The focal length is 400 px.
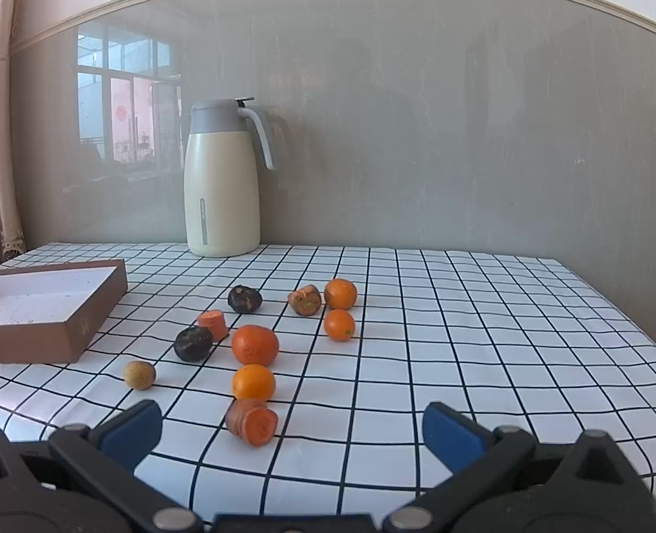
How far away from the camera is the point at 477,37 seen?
0.619 metres

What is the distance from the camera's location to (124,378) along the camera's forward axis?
301mm

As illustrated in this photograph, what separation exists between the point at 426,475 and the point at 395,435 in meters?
0.045

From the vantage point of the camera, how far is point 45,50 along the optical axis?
696mm

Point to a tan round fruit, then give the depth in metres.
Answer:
(139, 374), 0.297 metres

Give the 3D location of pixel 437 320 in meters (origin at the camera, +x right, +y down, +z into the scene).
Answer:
(0.127, 0.060, 0.449)

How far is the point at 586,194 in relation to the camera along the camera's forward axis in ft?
2.203

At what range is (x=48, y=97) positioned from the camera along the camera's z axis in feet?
2.391

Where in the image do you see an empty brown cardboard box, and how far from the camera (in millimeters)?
(8, 339), 310 millimeters

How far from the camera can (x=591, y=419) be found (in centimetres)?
26.4

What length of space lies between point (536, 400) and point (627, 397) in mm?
105

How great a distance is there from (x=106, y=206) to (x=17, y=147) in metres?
0.350

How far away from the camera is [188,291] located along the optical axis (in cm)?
52.8

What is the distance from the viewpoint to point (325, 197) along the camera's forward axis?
74.0cm

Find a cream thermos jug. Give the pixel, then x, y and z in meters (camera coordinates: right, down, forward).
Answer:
(224, 180), at (-0.168, -0.144, 0.638)

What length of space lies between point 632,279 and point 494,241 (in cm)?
36.2

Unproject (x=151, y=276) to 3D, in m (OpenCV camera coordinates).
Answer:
(-0.275, 0.012, 0.583)

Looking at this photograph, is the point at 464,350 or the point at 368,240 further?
the point at 368,240

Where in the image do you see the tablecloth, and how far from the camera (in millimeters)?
(520, 331), 420 millimeters

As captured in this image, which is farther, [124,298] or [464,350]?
[124,298]

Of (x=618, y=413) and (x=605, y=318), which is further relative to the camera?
(x=605, y=318)
